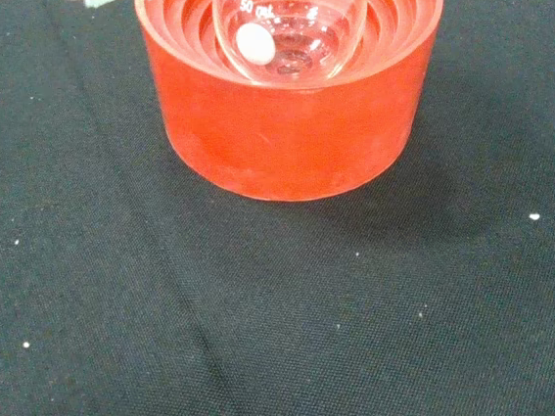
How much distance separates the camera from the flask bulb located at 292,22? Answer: 0.186 meters, roughly.
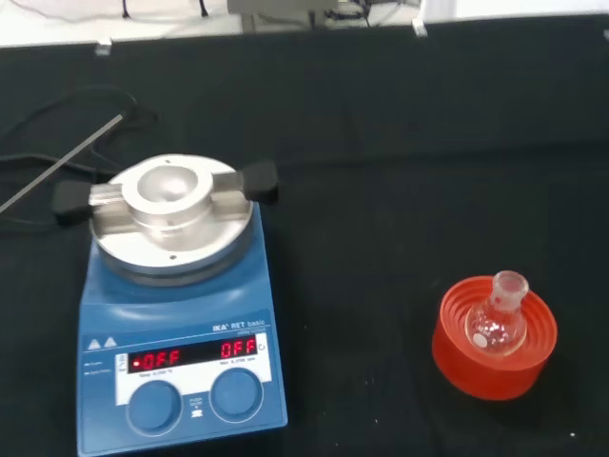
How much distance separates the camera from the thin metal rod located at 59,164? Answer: 0.708 meters, roughly.
